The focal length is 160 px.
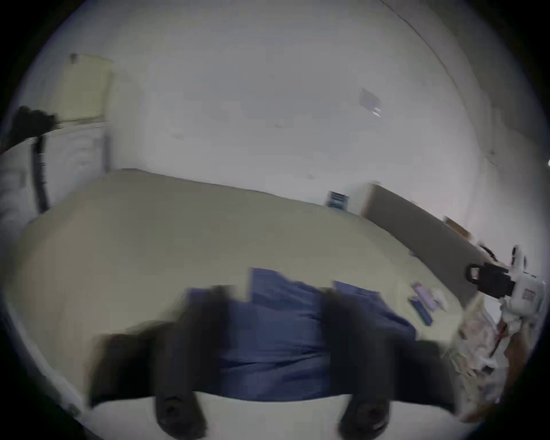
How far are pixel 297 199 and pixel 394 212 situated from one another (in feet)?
2.48

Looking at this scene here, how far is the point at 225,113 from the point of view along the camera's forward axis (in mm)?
848

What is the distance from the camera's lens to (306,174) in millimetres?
1157

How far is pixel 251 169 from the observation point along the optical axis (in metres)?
1.06

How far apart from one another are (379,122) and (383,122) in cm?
5.0

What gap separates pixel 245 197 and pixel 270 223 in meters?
0.30

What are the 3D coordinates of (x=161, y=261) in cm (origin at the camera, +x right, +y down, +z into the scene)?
(-27.8, 10.1, 32.7)

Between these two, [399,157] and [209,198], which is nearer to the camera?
[209,198]

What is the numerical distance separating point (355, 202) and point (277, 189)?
29.29 inches

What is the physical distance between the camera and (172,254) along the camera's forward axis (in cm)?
36.1

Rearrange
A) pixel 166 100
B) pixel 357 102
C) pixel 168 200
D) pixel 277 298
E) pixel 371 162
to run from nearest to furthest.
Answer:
pixel 277 298 < pixel 168 200 < pixel 166 100 < pixel 357 102 < pixel 371 162

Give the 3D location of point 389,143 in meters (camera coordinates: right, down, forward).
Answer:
(1.047, -0.706, 1.141)

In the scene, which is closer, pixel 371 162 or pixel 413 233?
pixel 413 233

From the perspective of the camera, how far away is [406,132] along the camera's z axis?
1102 mm

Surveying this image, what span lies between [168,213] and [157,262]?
0.25 metres

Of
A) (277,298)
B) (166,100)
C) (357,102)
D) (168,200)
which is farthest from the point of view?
(357,102)

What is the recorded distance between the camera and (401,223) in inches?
36.03

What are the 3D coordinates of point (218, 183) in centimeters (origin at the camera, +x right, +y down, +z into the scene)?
(-39.5, -25.9, 105.9)

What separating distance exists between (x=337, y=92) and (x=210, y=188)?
1.11 metres

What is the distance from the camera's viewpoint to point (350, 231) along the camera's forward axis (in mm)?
870

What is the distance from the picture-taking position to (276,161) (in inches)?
42.22

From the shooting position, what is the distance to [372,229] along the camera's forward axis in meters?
1.01

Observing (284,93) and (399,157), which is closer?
(284,93)
